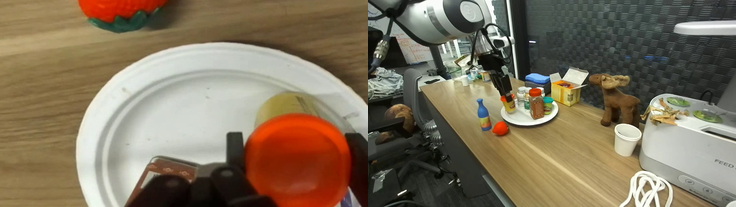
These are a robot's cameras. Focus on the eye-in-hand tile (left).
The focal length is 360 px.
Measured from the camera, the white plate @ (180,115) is 9.6in away.
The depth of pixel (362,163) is 5.4in.
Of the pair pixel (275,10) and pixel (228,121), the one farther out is pixel (228,121).
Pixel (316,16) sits 7.6in from the camera.
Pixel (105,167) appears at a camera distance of 10.4in.
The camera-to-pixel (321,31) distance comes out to 7.7in.
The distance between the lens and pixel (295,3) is 7.6in.
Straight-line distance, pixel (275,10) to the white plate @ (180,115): 3.7in.
